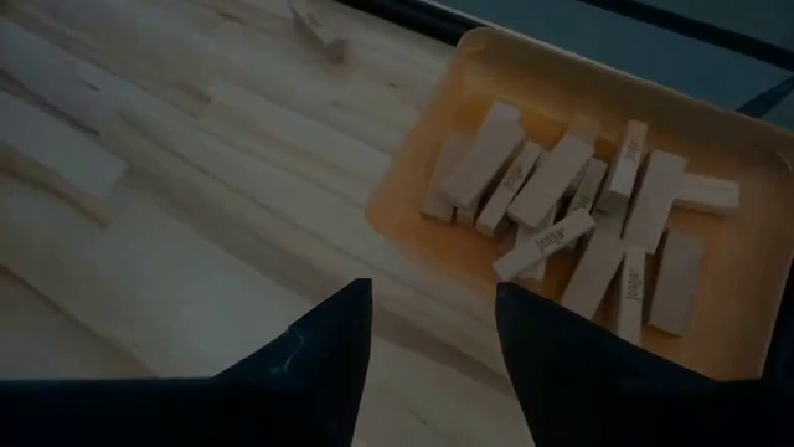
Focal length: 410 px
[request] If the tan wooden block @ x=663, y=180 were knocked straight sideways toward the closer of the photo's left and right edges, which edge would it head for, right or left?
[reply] right
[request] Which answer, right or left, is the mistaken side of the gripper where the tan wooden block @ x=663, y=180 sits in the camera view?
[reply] left
